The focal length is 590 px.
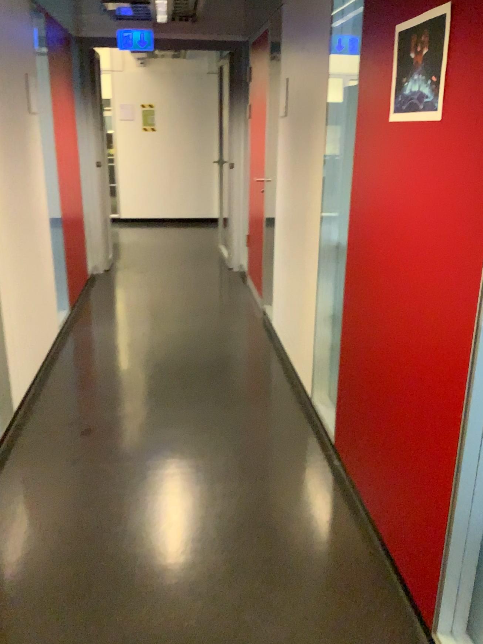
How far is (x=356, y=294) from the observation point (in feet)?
7.84

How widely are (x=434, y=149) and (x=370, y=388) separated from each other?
95 cm

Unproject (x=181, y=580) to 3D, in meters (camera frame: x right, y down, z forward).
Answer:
(-0.20, 0.86, 1.98)

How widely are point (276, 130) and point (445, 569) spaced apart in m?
3.03

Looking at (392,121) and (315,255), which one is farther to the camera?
(315,255)

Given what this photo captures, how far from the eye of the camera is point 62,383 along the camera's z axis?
3.47 meters

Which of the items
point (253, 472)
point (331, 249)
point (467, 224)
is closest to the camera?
point (467, 224)

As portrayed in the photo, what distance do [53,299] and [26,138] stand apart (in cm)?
102

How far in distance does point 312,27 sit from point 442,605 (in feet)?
9.49

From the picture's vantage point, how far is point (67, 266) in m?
4.67

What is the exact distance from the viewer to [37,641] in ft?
5.72

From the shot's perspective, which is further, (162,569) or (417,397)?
(162,569)

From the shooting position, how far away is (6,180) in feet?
9.20

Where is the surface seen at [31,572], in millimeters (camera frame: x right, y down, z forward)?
(-705, 840, 2004)

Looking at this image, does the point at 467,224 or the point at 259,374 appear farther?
the point at 259,374

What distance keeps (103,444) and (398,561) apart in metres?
1.47

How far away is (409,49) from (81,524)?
1.97 meters

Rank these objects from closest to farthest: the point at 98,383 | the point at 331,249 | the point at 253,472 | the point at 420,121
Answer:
the point at 420,121 → the point at 253,472 → the point at 331,249 → the point at 98,383

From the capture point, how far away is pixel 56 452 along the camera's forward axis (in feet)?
8.96

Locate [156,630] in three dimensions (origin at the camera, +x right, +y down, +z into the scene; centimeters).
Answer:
(-25, 92, 178)

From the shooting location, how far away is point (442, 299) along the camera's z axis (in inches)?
61.9

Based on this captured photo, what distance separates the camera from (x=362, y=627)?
1802 millimetres

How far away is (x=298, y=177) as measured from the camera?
3587mm
